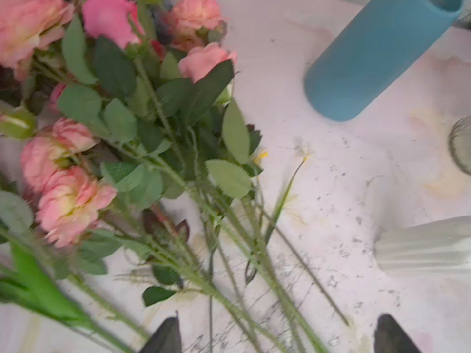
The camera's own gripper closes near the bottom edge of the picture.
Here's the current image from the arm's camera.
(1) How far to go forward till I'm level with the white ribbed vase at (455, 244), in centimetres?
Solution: 19.3 centimetres
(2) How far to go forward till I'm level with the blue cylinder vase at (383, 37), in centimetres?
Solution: 30.0 centimetres
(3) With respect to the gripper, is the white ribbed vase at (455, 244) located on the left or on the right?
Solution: right
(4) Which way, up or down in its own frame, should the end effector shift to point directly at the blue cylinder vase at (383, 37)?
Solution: up
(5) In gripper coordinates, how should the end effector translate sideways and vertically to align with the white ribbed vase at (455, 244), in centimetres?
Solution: 18.0 centimetres to the right; 14.2 centimetres down
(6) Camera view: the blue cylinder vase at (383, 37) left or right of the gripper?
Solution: right
